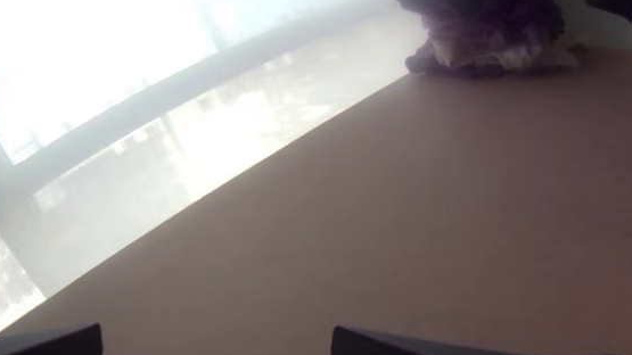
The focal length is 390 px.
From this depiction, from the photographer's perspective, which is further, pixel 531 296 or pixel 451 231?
pixel 451 231

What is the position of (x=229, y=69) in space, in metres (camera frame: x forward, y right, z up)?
(0.715, -0.155, 0.207)

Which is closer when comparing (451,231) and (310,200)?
(451,231)

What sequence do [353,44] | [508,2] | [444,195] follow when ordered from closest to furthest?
1. [444,195]
2. [508,2]
3. [353,44]

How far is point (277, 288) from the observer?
11.56 inches

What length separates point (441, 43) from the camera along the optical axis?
0.637m

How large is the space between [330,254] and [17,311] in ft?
1.887

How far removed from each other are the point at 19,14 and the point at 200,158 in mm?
424

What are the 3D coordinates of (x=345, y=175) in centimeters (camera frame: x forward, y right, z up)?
(43.9, 3.3, 0.2)

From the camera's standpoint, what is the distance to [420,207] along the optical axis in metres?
0.340

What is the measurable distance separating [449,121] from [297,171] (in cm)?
21.2

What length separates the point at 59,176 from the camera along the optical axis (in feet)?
1.792

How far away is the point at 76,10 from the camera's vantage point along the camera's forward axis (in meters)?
0.531

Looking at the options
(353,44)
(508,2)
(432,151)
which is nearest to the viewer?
(432,151)

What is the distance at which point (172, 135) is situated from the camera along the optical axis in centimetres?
66.1

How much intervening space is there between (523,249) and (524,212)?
47 millimetres

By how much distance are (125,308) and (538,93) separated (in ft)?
1.941

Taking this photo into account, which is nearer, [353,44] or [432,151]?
[432,151]

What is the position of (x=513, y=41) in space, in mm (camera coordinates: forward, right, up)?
(573, 340, 232)

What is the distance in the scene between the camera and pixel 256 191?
0.471m

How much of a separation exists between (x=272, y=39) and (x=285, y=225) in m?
0.510

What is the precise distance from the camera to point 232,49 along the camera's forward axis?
0.715 m

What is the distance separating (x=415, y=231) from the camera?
0.311m
